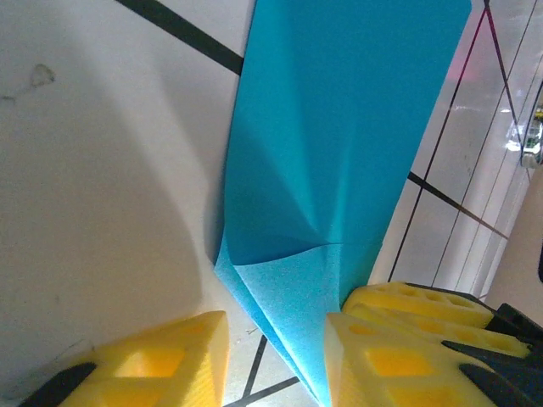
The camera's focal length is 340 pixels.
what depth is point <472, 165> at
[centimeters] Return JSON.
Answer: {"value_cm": 25.0}
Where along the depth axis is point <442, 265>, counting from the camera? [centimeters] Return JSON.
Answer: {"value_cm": 27.2}
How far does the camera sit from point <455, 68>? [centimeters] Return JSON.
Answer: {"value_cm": 17.1}
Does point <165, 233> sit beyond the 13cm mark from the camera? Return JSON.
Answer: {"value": false}
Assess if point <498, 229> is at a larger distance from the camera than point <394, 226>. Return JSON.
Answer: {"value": true}
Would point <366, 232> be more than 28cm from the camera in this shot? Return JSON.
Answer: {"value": false}
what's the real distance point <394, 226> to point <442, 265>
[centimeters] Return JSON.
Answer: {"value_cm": 13.1}
